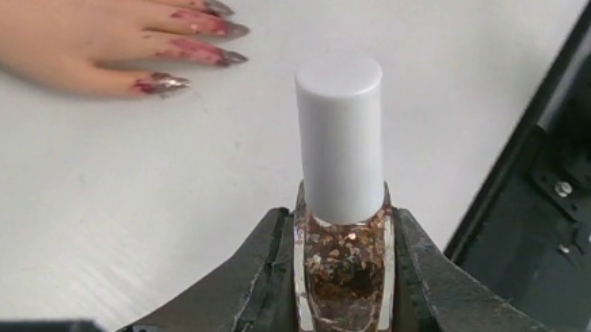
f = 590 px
Would the nails need a longer hook than the white cap at (339, 138) to pull it in to the camera? Answer: yes
If a laser dot intended for the white cap at (339, 138) fell on the nails, would the dot be off to the right or left of where it should be? Answer: left
In the OpenGL convention, where the camera looks down the negative z axis, which object has a z value nearer to zero, the polish bottle at (346, 287) or the nails? Answer: the polish bottle
Split the photo with one vertical cut so the nails and the white cap at (339, 138) land in different parts: is the nails in the left or right part? Answer: left
